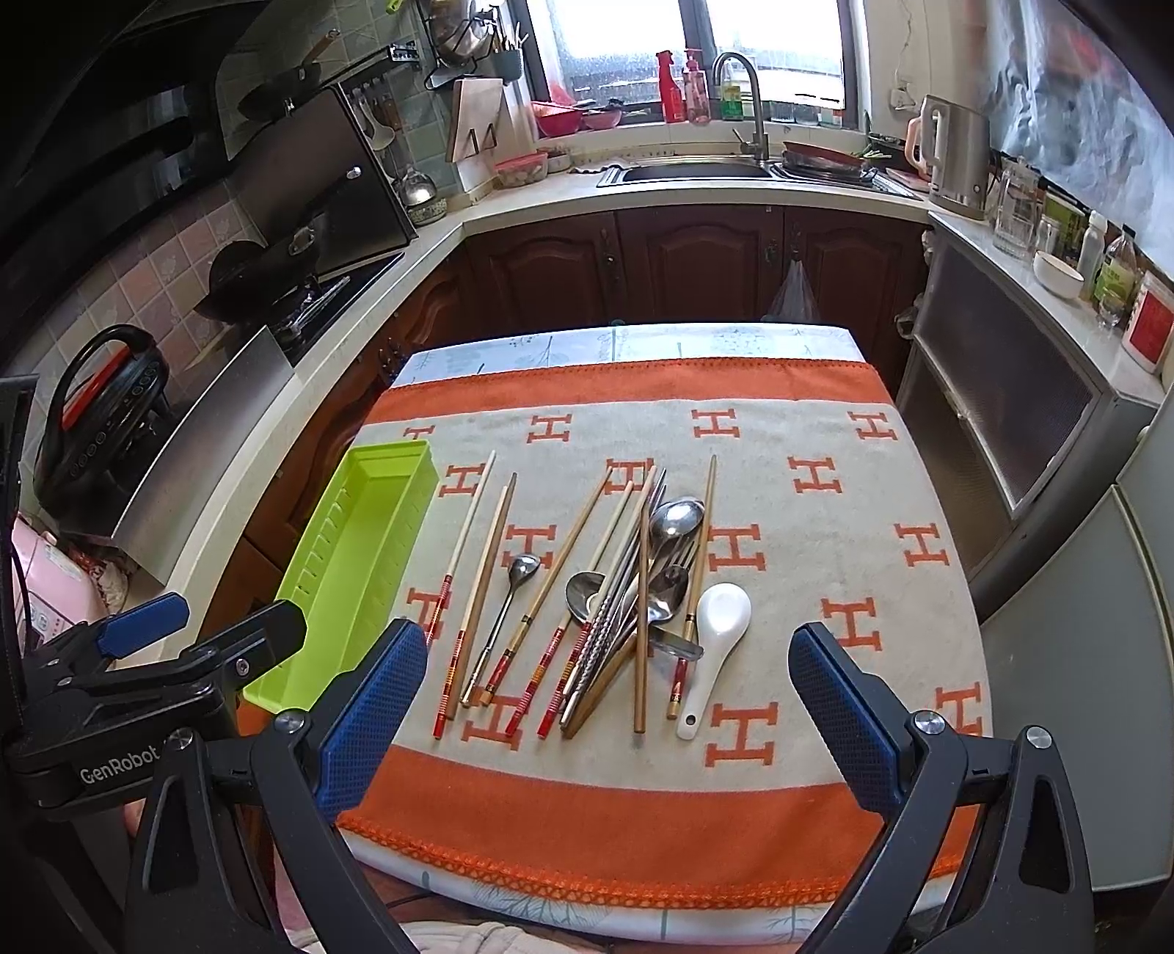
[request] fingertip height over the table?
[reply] 189 mm.
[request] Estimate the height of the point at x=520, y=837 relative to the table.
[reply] 0 mm.
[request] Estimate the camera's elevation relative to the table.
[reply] 312 mm.
